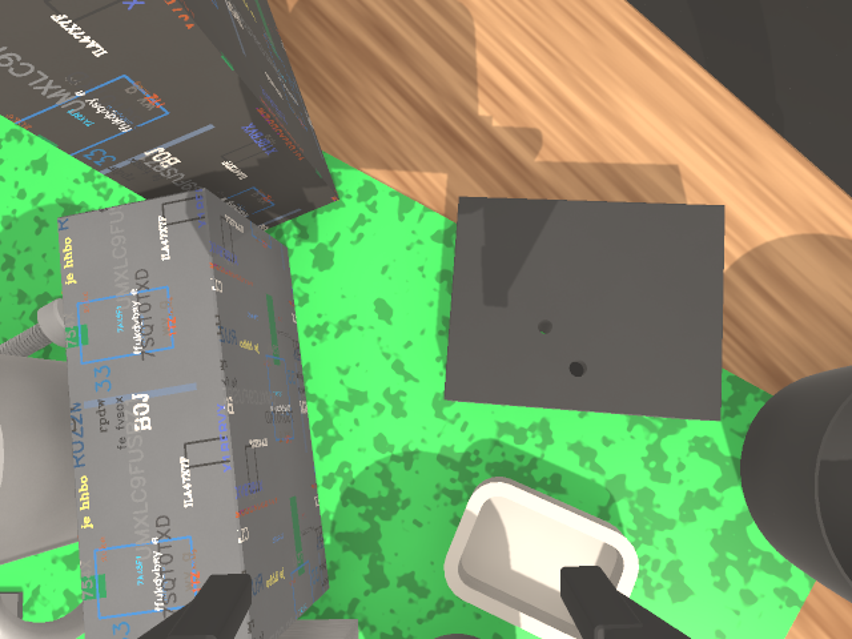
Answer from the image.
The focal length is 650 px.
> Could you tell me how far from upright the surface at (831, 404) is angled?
roughly 0°
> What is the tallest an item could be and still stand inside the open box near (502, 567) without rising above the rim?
roughly 18 millimeters
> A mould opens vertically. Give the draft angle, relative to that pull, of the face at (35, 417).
roughly 0°
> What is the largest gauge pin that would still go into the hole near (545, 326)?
roughly 6 millimeters
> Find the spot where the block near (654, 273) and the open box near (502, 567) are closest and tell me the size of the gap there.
roughly 32 millimeters
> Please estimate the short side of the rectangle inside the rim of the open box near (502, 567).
roughly 40 millimeters
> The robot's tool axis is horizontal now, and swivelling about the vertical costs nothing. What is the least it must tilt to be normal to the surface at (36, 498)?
roughly 0°
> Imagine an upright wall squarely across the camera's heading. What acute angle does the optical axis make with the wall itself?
roughly 11°
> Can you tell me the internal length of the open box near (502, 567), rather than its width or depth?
roughly 62 millimeters
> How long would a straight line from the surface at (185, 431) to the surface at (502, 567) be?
roughly 150 millimeters
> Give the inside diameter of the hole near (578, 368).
roughly 7 millimeters
